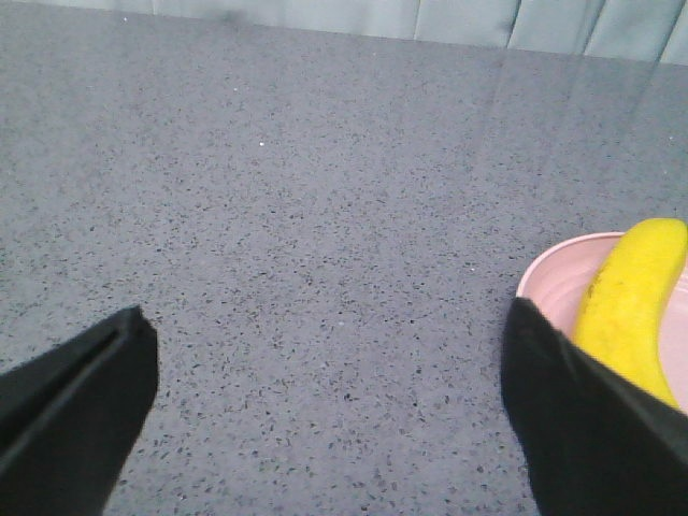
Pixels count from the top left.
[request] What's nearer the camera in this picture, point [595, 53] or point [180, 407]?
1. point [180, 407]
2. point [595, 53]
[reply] 1. point [180, 407]
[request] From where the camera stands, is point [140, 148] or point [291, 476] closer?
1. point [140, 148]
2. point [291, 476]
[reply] 2. point [291, 476]
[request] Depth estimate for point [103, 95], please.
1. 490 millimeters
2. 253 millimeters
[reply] 1. 490 millimeters
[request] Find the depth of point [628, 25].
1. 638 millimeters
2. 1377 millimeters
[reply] 1. 638 millimeters
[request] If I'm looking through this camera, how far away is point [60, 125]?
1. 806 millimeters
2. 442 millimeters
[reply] 2. 442 millimeters
